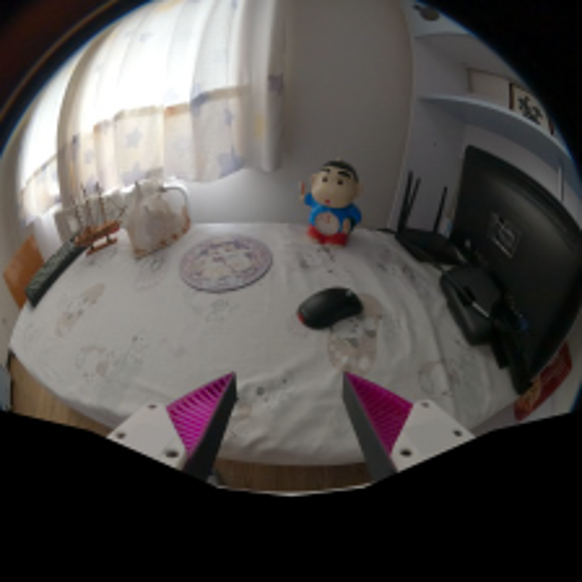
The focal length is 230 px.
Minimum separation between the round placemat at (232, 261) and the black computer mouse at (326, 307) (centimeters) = 12.7
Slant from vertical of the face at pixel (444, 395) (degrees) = 90
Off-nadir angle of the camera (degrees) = 46
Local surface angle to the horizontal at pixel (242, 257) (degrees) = 1
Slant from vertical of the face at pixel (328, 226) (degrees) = 3
